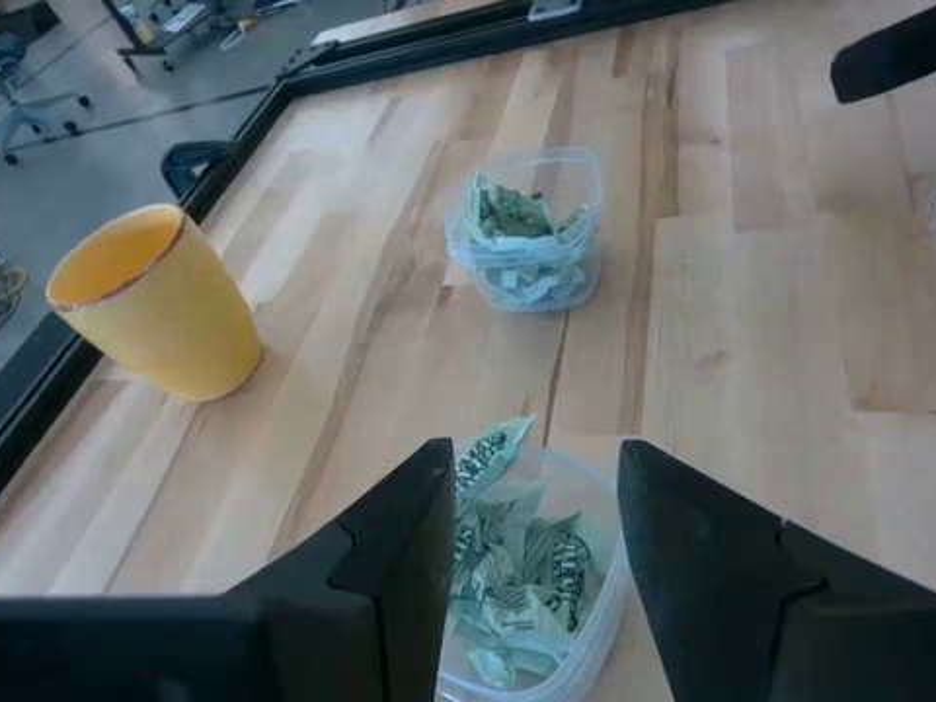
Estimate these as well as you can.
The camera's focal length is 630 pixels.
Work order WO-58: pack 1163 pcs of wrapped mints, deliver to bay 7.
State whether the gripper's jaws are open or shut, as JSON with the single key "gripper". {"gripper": "open"}
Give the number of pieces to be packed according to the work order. 1163 pcs
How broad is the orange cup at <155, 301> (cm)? 7.9 cm
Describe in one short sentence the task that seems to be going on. A gripper seems to be picking up or placing small wrapped packets at a clear plastic container.
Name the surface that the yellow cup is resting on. A wooden tabletop
